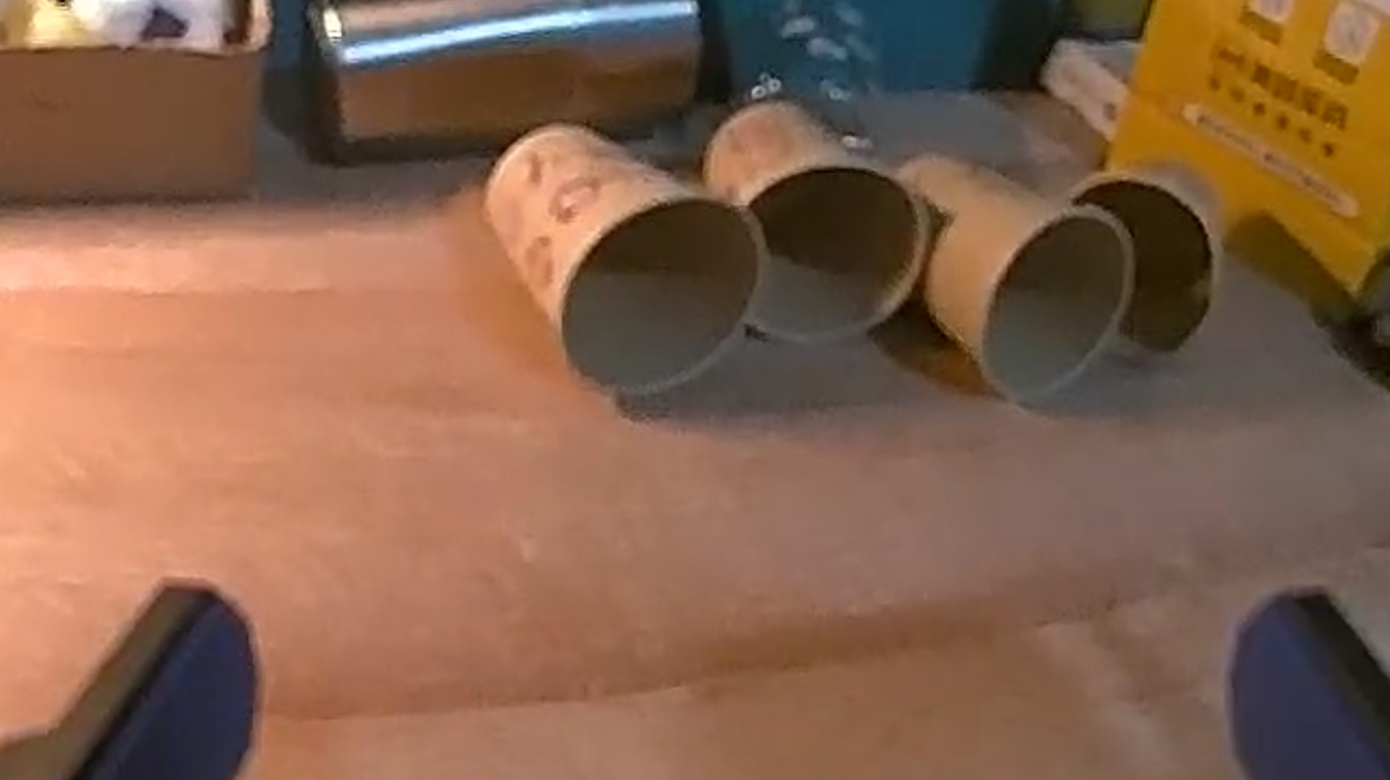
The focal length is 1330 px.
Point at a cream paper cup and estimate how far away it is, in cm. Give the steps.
Location: (686, 284)
Opposite edges: (486, 203), (739, 333)
Apparent size = √((739 − 486)² + (333 − 203)²) = 284 px
Actual size ≈ 9.7 cm
Depth = focal length × actual size / apparent size = 1330 × 9.7 / 284 = 45.4 cm
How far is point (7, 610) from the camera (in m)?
0.293
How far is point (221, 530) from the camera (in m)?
0.339
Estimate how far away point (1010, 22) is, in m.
0.710
